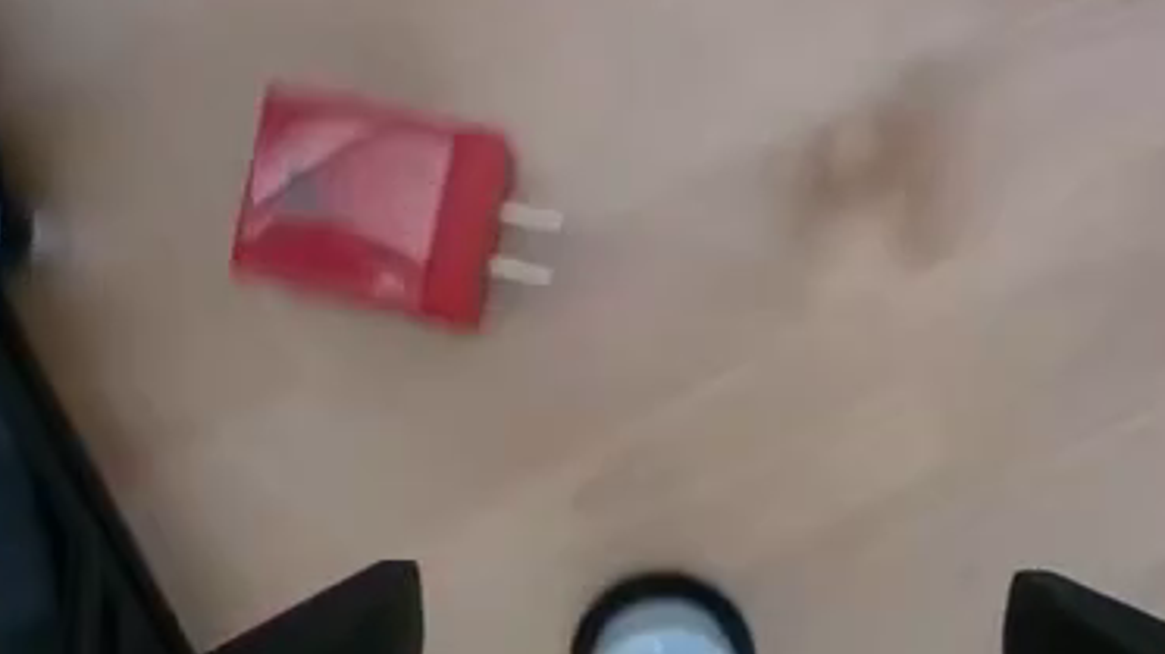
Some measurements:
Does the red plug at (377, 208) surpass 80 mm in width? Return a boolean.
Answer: false
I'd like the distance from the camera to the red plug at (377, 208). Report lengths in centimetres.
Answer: 23.1
